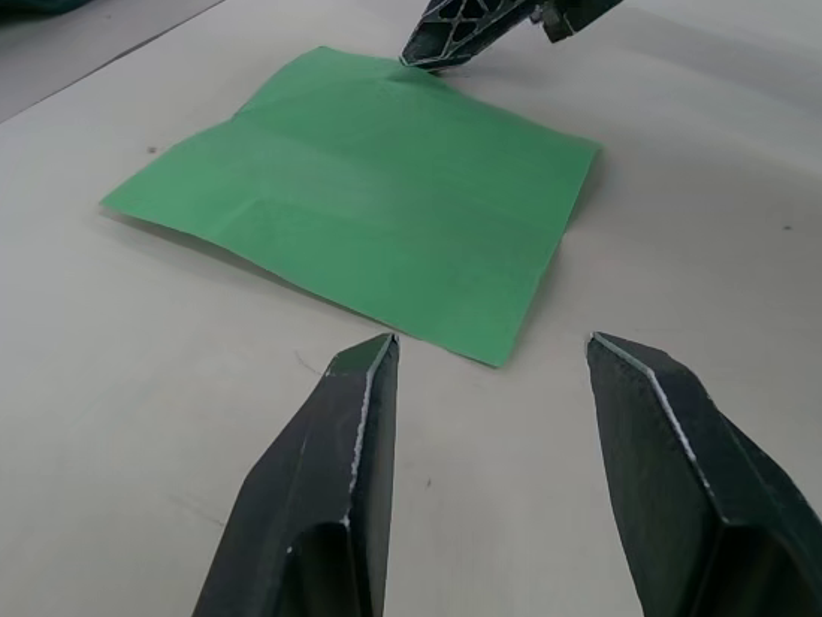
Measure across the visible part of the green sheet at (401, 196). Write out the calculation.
True size: about 13.9 cm
Endpoints: (225, 122), (549, 259)
Size in the image = sqrt((549 - 225)^2 + (259 - 122)^2) = 352 px
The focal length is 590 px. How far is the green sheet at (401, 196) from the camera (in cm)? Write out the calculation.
Distance from the camera = focal length * true size / size in the image = 590 * 13.9 / 352 = 23.3 cm
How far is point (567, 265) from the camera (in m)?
0.212
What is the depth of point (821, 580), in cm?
5.6
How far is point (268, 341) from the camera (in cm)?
17.5
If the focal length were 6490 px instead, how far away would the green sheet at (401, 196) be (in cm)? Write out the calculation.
Distance from the camera = focal length * true size / size in the image = 6490 * 13.9 / 352 = 256.3 cm
